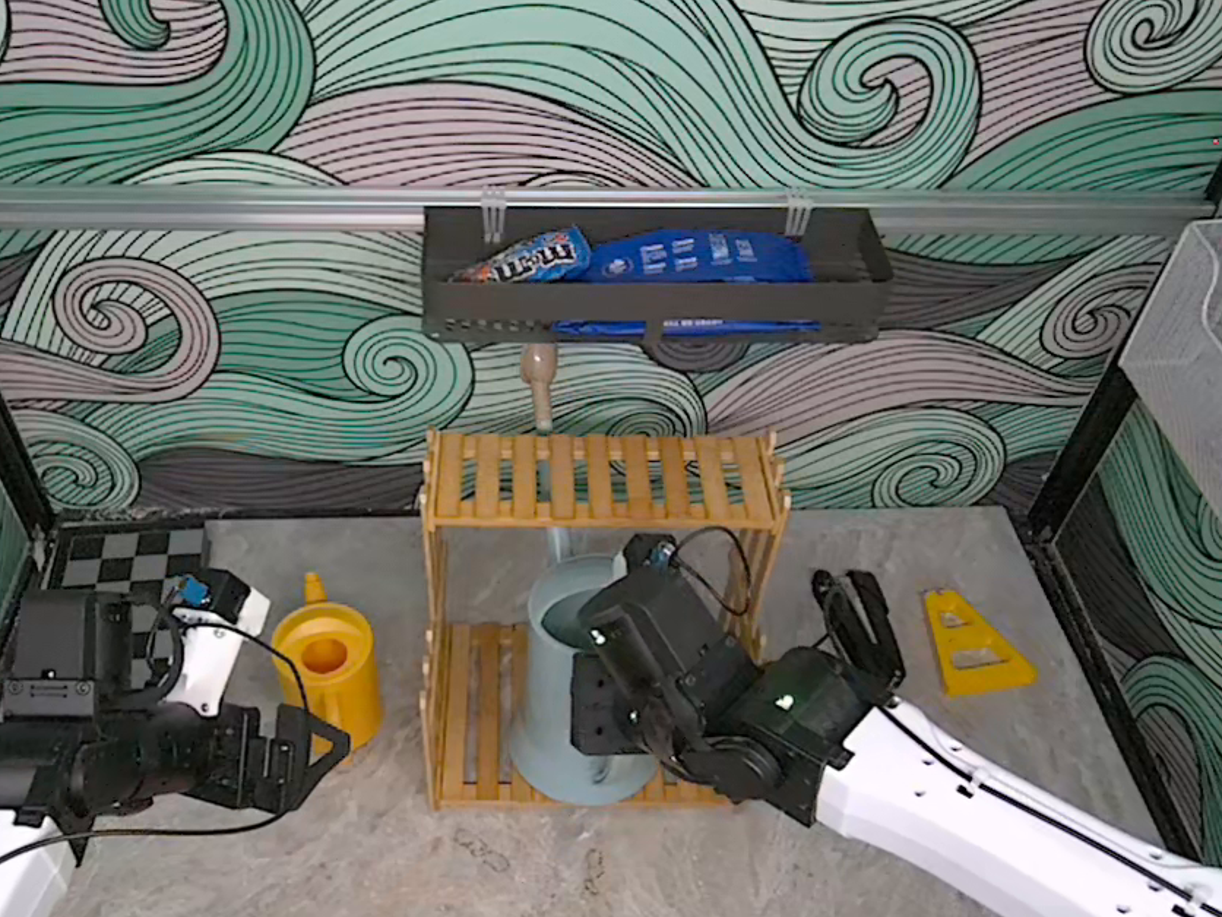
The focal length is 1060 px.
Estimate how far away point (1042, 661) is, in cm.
109.1
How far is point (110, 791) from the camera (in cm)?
56.7
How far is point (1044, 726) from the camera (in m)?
1.051
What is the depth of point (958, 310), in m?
1.068
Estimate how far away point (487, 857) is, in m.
0.960
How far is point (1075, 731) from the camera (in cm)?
104.9
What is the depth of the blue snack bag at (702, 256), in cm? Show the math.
True span ~ 19.9 cm
Edges: (592, 256), (813, 256)
Apparent span = 813 - 592 = 221 px
Depth = focal length * true span / apparent span = 1060 * 19.9 / 221 = 95.4 cm
